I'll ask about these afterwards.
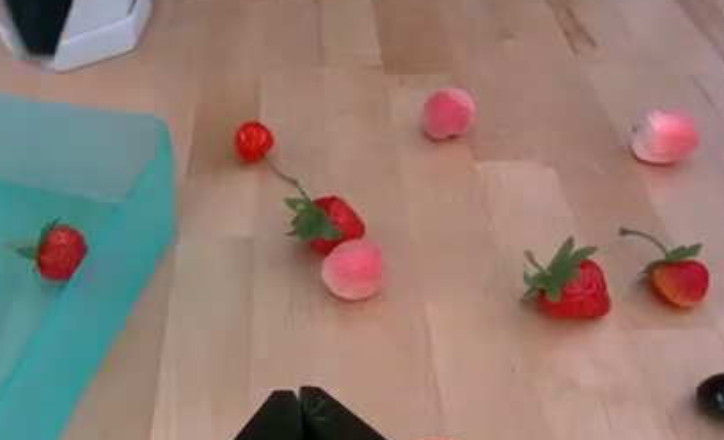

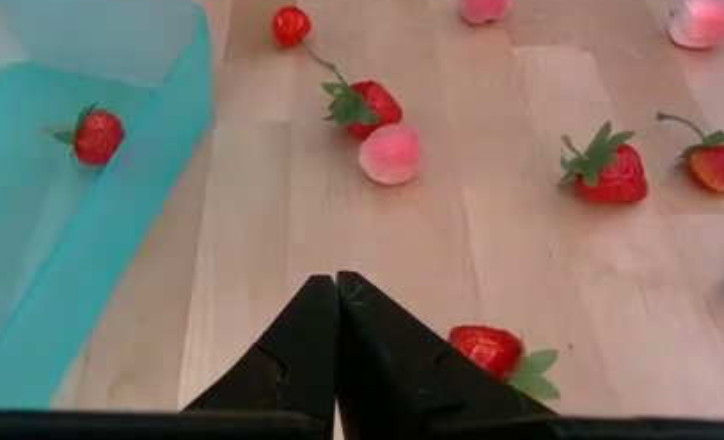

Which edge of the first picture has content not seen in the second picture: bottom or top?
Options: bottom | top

top

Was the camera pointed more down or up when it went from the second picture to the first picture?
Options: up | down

up

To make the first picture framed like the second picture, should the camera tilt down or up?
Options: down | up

down

